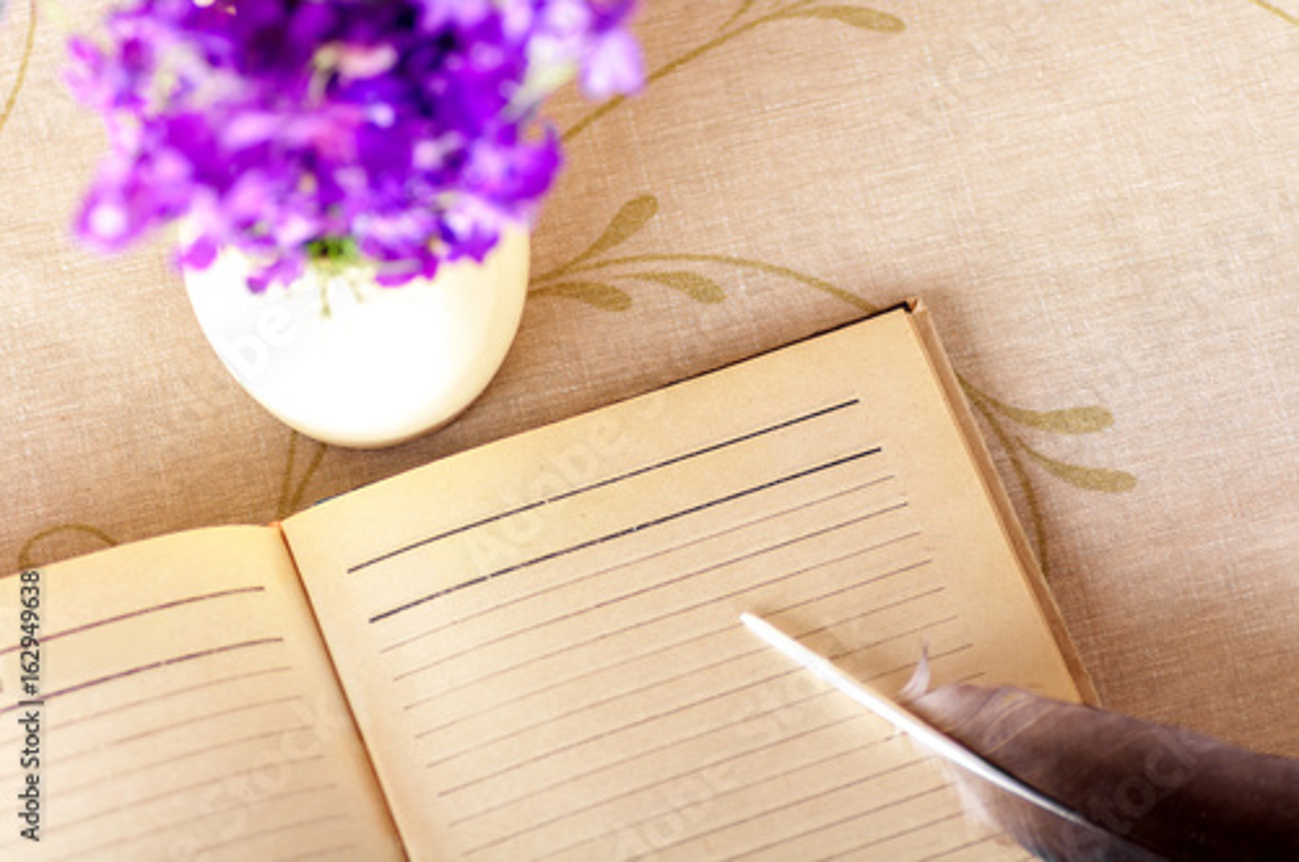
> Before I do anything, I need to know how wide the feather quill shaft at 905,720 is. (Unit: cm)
0.4cm
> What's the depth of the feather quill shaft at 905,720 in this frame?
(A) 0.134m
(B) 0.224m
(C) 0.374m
(C) 0.374m
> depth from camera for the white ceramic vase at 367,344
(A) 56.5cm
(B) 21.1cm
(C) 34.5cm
(C) 34.5cm
